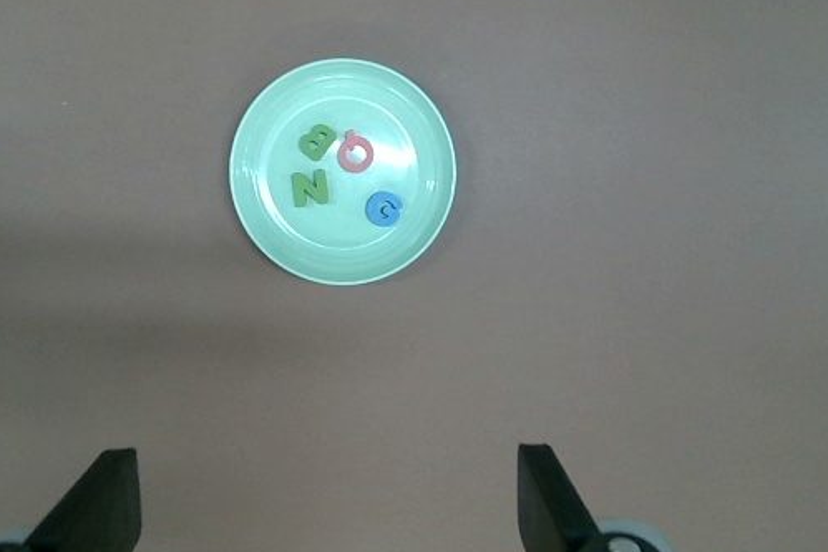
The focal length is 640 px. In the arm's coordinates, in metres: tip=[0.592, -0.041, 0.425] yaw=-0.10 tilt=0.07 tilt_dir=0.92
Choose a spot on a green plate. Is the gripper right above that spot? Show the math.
Green plate: pixel (342, 154)
Going straight down, the gripper lands at: (336, 266)
Offset right in the picture: about 0.008 m
Offset up in the picture: about 0.099 m
Picture right, in the arm's axes = (cos(yaw), sin(yaw)) = (cos(-0.10), sin(-0.10)) = (0.995, -0.100)
Picture up, in the arm's axes = (-sin(yaw), cos(yaw)) = (0.100, 0.995)
Move = offset right * picture right + offset up * picture up = 0.008 * (0.995, -0.100) + 0.099 * (0.100, 0.995) = (0.018, 0.098) m
Target = tip + move = (0.592, -0.041) + (0.018, 0.098) = (0.610, 0.057) m
Distance to move = sqrt(0.018^2 + 0.098^2) = 0.100 m
Lined up (within 0.02 m)? 0.100 >= 0.02, so no
